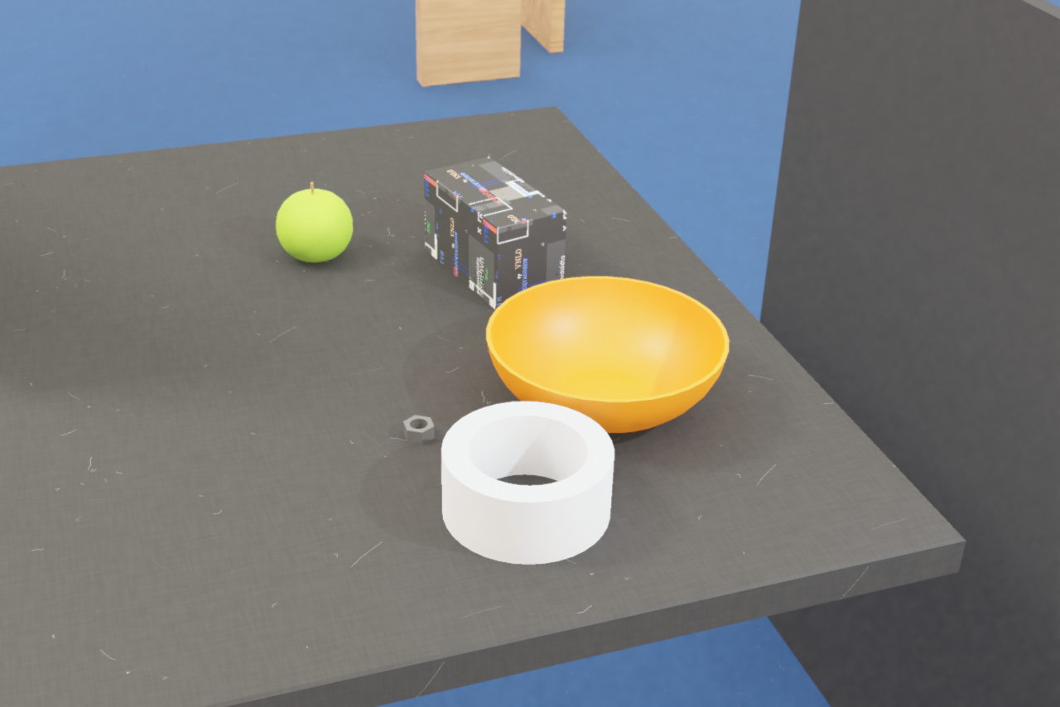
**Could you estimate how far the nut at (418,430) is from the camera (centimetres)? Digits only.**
97.3

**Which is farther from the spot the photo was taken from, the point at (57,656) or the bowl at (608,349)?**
bowl at (608,349)

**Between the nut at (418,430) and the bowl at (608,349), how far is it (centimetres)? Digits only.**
17.6

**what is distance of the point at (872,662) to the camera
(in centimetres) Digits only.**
163.3

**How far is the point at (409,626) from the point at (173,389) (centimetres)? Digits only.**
30.9

